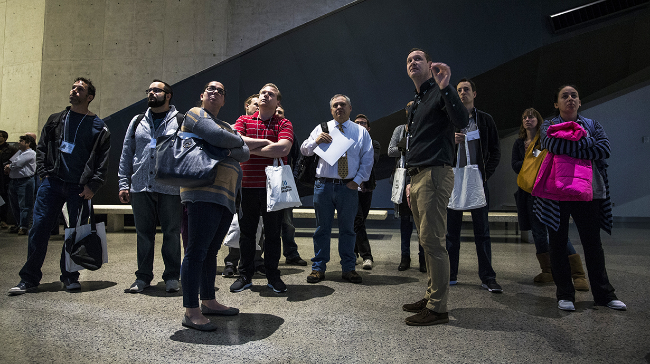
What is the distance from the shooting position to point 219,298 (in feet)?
8.84

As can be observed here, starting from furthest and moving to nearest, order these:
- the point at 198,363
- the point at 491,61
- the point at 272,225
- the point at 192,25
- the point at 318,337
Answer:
1. the point at 192,25
2. the point at 491,61
3. the point at 272,225
4. the point at 318,337
5. the point at 198,363

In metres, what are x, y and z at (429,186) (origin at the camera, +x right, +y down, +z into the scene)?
(0.57, 0.02, 2.17)

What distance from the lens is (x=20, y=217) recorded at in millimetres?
6457

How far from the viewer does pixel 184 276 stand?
2023mm

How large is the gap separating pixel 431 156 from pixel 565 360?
112 centimetres

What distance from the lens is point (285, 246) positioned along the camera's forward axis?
4.10 m

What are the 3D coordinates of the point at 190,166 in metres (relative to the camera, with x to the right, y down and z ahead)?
(-0.66, -0.07, 1.93)

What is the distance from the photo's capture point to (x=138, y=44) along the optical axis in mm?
8992

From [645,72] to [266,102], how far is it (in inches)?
299

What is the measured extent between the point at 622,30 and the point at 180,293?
7.29 m

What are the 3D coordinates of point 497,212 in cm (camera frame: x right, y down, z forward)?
(301, 53, 689)

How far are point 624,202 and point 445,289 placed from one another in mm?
7709

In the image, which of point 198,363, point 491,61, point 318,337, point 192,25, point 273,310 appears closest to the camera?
point 198,363

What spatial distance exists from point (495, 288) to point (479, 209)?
0.59 metres

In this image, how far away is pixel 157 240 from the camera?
5.81m

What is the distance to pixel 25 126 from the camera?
9156mm

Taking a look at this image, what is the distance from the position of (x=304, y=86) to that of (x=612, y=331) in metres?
6.00

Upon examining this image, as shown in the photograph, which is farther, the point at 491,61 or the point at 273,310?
the point at 491,61

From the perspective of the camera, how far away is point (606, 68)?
21.1 feet

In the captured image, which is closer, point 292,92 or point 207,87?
point 207,87

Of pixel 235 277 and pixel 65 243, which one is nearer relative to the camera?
pixel 65 243

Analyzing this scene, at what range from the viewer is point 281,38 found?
284 inches
